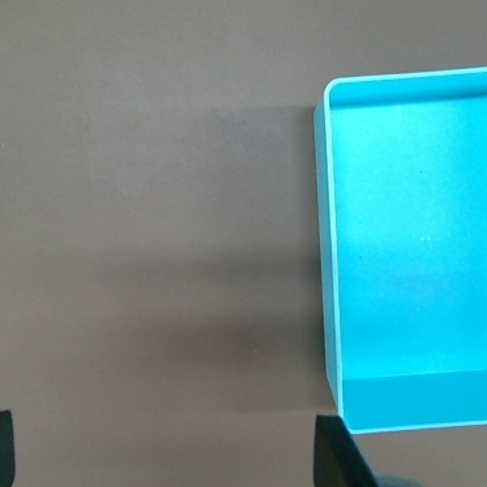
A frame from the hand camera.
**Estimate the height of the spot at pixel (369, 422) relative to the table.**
Approx. 9.2cm.

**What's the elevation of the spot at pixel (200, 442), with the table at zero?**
Approx. 0.0cm.

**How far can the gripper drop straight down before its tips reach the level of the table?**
Approx. 39.6cm.

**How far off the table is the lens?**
Approx. 55.1cm.

